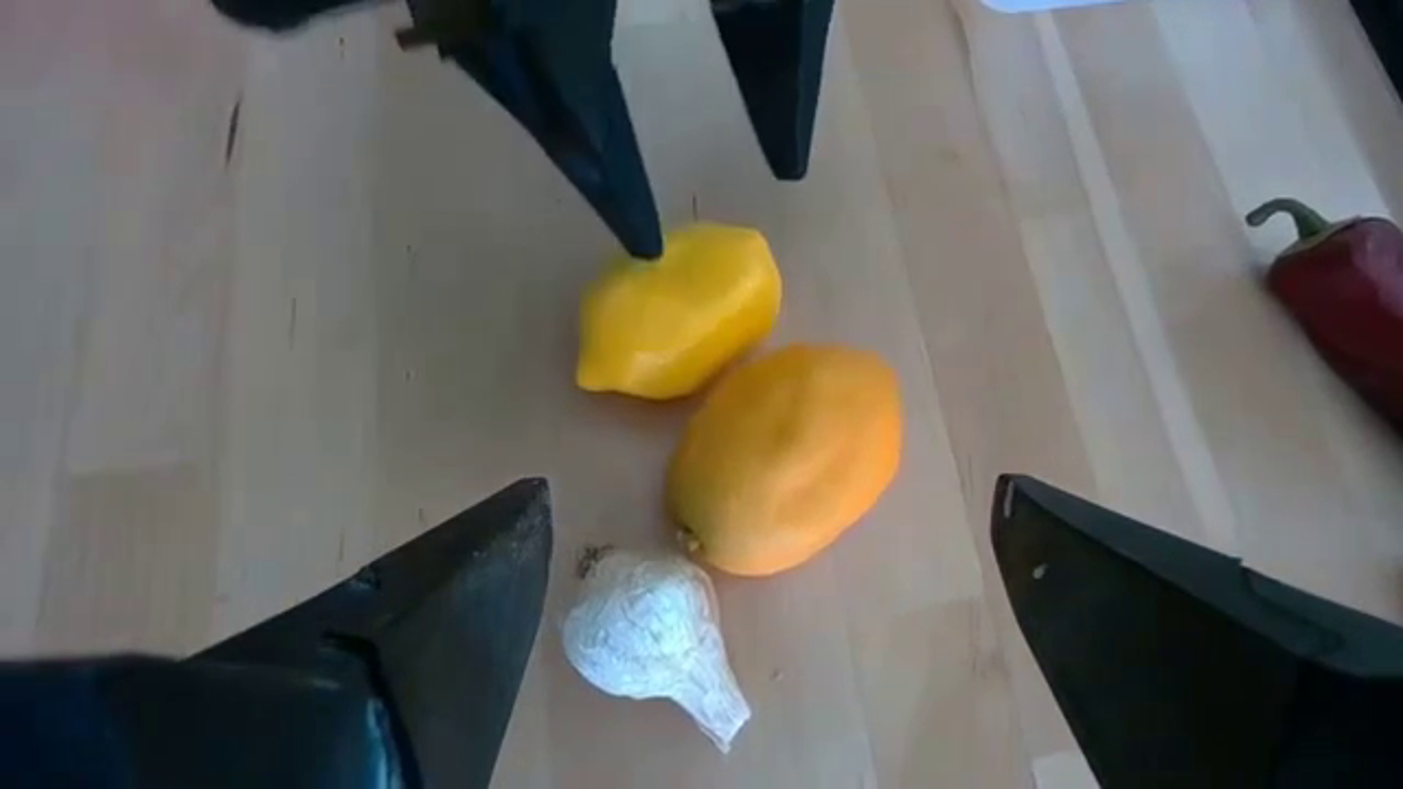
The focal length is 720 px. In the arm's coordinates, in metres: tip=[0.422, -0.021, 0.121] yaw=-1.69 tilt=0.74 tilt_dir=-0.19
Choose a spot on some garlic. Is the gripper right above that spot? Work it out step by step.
Garlic: at (647, 636)
Spot straight below the gripper: (715, 583)
Offset right in the picture ≈ -0.017 m
Offset up in the picture ≈ -0.014 m
Picture right, in the arm's axes = (cos(yaw), sin(yaw)) = (cos(-1.69), sin(-1.69)) = (-0.119, -0.993)
Picture up, in the arm's axes = (-sin(yaw), cos(yaw)) = (0.993, -0.119)
Move = offset right · picture right + offset up · picture up = -0.017 · (-0.119, -0.993) + (-0.014) · (0.993, -0.119) = (-0.012, 0.019) m
New position = tip + move = (0.422, -0.021) + (-0.012, 0.019) = (0.410, -0.002) m
Distance to move = √((-0.012)² + 0.019²) = 0.022 m
Lined up (within 0.02 m)? 0.022 ≥ 0.02, so no
